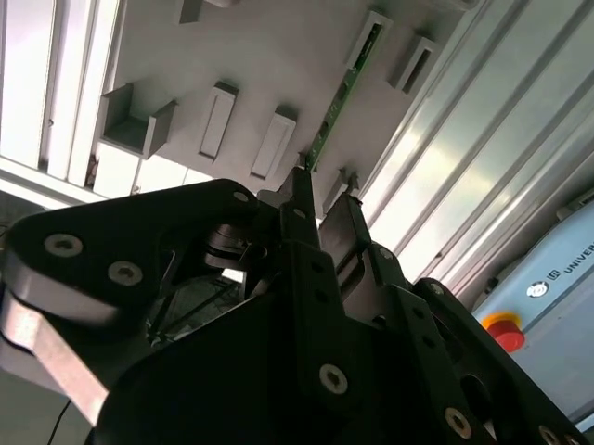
**the narrow green strip located at (340,97) further than 0.21 m from cam
Yes or no?**
Yes

**the spot at pixel (89,217) further than 0.12 m from cam
Yes or no?**
No

**the spot at pixel (368,240) further than 0.095 m from cam
Yes or no?**
Yes

**the spot at pixel (550,144) further than 0.6 m from cam
Yes or no?**
No

